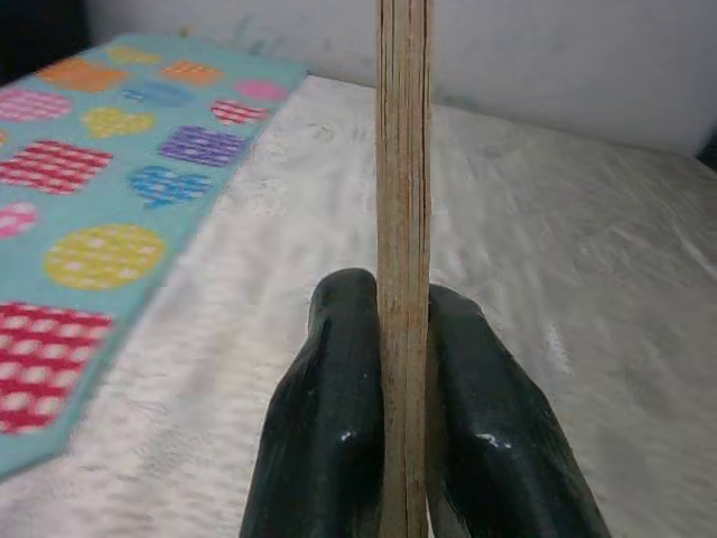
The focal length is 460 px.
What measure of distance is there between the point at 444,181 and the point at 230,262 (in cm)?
50.2

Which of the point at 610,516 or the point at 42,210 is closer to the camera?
the point at 610,516

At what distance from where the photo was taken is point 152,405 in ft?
1.419

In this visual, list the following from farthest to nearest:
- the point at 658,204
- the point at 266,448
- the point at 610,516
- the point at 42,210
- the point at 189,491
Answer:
the point at 658,204 → the point at 42,210 → the point at 610,516 → the point at 189,491 → the point at 266,448

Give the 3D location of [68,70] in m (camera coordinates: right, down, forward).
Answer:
(-0.632, -0.429, 0.974)

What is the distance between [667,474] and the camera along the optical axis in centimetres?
48.2

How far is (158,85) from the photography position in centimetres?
101.5

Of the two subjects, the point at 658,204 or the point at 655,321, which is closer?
the point at 655,321

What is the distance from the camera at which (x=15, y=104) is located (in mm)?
830

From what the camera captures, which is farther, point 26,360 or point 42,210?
point 42,210

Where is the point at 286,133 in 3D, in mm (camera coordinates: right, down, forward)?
(-162, -288, 965)

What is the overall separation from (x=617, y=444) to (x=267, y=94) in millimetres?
1010

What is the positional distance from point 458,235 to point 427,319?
71.9 centimetres

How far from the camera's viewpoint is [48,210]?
2.071 ft

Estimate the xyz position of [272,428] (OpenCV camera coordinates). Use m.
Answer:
(-0.013, 0.022, 0.063)

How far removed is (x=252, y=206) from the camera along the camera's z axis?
728mm

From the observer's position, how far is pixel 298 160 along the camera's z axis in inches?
34.63

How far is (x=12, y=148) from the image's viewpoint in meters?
0.728

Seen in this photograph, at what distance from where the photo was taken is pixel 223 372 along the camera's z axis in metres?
0.476

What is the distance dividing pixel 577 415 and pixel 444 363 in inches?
20.97

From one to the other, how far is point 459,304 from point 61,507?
16.10 inches

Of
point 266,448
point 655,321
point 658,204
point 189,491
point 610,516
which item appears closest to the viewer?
point 266,448

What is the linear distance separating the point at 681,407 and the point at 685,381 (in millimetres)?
56
